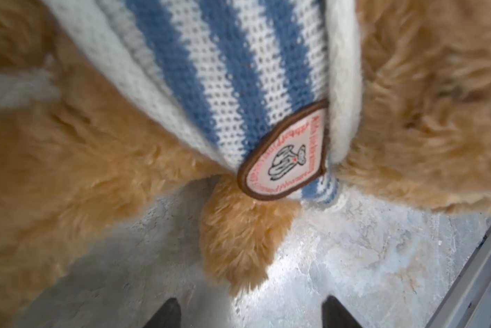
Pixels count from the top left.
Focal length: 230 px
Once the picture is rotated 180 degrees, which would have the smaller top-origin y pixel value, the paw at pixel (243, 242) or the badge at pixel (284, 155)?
The paw.

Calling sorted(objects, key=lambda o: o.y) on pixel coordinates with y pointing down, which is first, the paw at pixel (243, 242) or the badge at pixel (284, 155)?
The badge.

